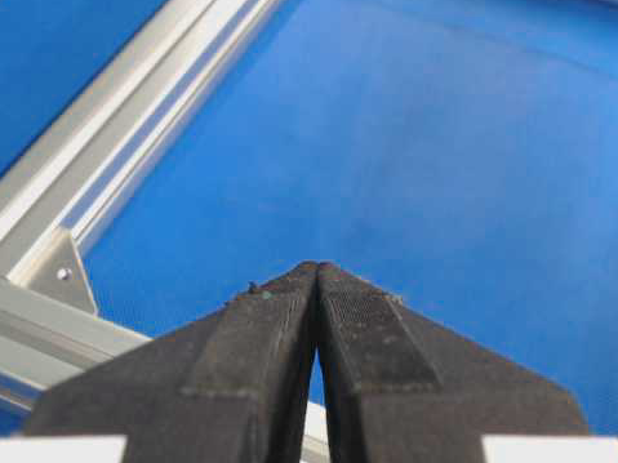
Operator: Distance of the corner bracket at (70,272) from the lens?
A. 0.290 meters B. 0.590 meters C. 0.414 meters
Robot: A
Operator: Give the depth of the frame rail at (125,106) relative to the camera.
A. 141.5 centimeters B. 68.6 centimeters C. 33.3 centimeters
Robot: C
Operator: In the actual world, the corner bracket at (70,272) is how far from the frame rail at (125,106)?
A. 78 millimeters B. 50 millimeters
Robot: A
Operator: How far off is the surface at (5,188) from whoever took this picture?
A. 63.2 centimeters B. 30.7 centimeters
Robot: B
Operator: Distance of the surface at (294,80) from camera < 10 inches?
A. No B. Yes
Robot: A
